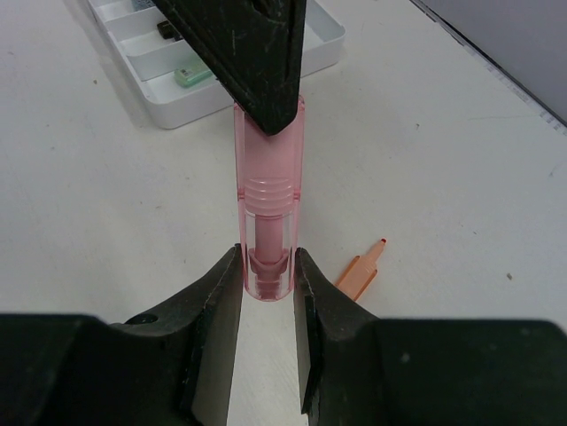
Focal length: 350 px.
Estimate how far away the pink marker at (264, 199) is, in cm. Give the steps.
Actual size ≈ 2.4 cm
Opposite edges: (237, 199), (299, 199)
Apparent size = 299 − 237 = 62 px
Depth = focal length × actual size ÷ apparent size = 350 × 2.4 ÷ 62 = 13.5 cm
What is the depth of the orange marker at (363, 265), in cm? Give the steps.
Actual size ≈ 2.5 cm
Opposite edges: (354, 258), (375, 275)
Apparent size = √((375 − 354)² + (275 − 258)²) = 27 px
Depth = focal length × actual size ÷ apparent size = 350 × 2.5 ÷ 27 = 32.4 cm
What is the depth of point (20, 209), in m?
0.348
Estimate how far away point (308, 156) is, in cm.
40.6
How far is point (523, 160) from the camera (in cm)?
43.1
